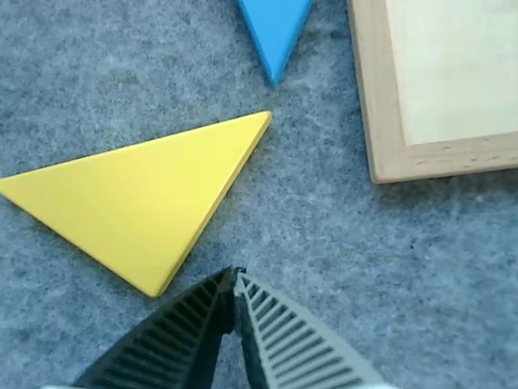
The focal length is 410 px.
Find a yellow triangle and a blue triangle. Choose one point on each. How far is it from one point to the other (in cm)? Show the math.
Yellow triangle: at (134, 204), depth ≈ 12.4 cm
Blue triangle: at (276, 22), depth ≈ 12.3 cm
Offset in the image plane ≈ 6.9 cm
Depth offset = 12.4 - 12.3 = 0.1 cm
Distance = √(offset in the image plane² + depth offset²) = √(6.9² + 0.1²) = 6.9 cm
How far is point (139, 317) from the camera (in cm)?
13.1
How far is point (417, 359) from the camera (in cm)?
12.2
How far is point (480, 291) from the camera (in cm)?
12.1
